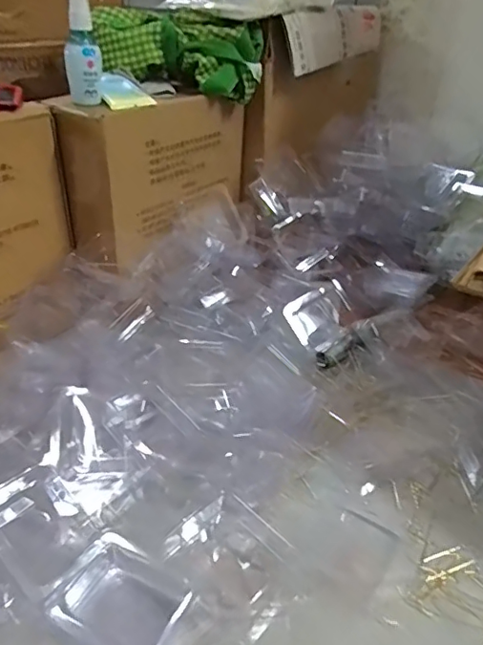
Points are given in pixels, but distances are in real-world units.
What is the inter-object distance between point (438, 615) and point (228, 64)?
0.645 metres

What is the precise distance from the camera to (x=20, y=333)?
613 mm

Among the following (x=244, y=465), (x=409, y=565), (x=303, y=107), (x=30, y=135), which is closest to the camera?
(x=409, y=565)

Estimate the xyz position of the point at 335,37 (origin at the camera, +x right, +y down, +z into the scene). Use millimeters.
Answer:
(143, -433, 816)

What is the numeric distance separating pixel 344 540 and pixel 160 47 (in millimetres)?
629

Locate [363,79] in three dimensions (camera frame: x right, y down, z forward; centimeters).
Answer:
(21.4, -42.6, 94.1)

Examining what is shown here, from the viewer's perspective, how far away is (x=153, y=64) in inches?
28.09

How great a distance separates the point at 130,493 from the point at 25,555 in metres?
0.096

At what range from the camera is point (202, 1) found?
2.220ft

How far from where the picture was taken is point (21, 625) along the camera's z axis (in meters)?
0.379

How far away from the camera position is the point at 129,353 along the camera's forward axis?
0.598 meters

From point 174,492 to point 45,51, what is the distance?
667mm

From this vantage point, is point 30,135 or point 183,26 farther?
point 183,26

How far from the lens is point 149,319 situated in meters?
0.628

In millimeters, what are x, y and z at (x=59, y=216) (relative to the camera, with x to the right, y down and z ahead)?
(-219, -128, 644)

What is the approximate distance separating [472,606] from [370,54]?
2.759ft

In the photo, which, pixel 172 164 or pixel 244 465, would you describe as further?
pixel 172 164

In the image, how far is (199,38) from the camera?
0.687 metres

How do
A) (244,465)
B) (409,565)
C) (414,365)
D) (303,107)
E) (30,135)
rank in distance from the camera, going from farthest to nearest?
(303,107) > (414,365) > (30,135) > (244,465) > (409,565)

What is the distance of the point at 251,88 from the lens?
2.374 feet

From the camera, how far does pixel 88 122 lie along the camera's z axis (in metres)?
0.575

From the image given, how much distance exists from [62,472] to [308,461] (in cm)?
22.8

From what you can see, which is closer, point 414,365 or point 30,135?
point 30,135
